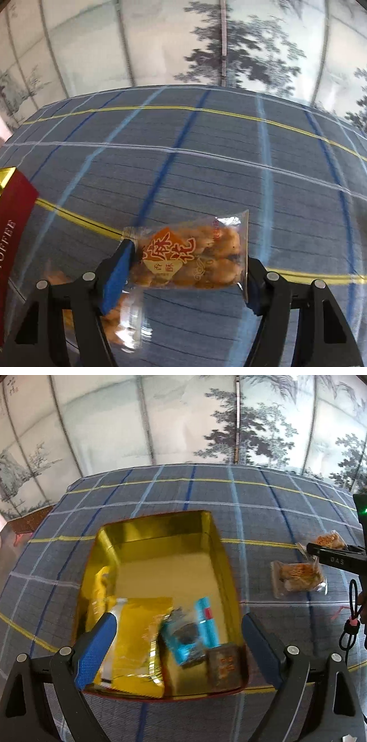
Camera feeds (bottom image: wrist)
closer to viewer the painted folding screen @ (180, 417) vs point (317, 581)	point (317, 581)
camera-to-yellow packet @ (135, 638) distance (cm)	14.3
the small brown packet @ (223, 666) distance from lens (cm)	14.4
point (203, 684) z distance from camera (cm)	15.2
